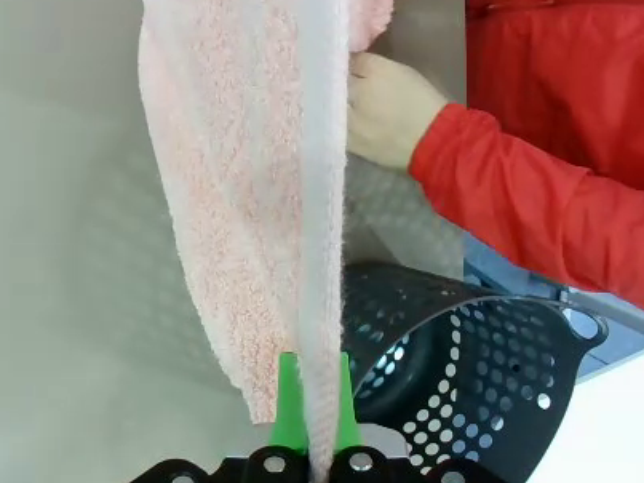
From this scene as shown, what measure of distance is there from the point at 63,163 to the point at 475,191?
0.340m

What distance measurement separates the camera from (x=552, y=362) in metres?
0.493

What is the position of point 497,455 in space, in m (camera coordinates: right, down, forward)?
(0.179, 0.213, 0.536)

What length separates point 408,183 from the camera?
58.8 centimetres

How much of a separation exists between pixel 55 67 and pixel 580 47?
44.1 centimetres

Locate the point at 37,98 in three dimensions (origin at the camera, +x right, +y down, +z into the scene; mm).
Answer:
(-233, -119, 426)

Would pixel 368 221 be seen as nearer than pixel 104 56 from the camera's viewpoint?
No

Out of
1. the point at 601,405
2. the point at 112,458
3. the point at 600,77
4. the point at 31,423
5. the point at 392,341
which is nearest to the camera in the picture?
the point at 392,341

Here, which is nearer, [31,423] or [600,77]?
[600,77]

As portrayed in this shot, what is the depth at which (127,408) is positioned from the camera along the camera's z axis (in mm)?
519

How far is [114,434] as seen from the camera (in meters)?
0.521

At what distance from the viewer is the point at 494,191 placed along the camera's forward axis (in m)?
0.441

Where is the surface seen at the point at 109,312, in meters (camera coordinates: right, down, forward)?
(-0.191, 0.064, 0.493)

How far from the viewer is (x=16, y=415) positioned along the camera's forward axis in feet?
1.559

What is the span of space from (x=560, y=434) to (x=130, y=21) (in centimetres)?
81.8

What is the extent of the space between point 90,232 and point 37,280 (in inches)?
2.52

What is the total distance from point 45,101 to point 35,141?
34mm

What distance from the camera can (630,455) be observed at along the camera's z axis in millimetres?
955

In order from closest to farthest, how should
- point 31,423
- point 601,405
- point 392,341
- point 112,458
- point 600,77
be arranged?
point 392,341
point 600,77
point 31,423
point 112,458
point 601,405

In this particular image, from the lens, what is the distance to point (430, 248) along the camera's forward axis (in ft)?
2.031

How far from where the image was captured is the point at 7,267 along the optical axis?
44.5 cm

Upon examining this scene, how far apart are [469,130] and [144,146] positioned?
0.271 metres

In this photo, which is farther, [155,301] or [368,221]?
[368,221]
